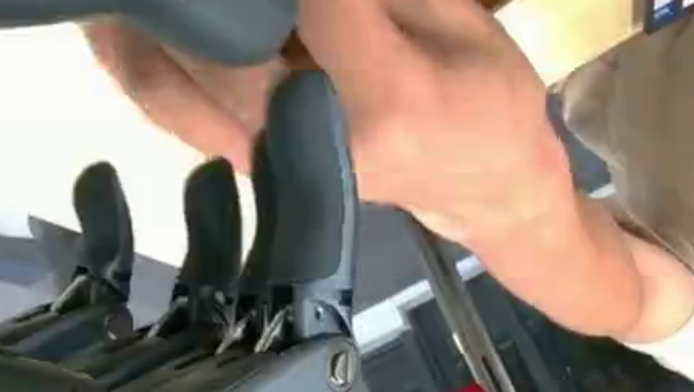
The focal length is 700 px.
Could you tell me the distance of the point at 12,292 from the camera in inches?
79.78

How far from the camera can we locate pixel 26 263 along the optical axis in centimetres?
191.8

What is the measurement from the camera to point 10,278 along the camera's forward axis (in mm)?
1949

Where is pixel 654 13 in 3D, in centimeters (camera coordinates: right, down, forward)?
(22.3, -13.3, 53.5)

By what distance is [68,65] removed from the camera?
349 mm

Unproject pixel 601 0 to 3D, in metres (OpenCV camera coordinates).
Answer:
(0.175, -0.135, 0.508)

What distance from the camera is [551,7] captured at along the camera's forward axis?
0.488m

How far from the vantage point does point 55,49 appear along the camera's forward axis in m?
0.334

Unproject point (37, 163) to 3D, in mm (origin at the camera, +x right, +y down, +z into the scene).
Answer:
(-187, -20, 408)

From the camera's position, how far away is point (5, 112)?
35.7 centimetres

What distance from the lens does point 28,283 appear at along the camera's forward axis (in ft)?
6.610

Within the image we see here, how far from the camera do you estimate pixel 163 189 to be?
0.491 meters
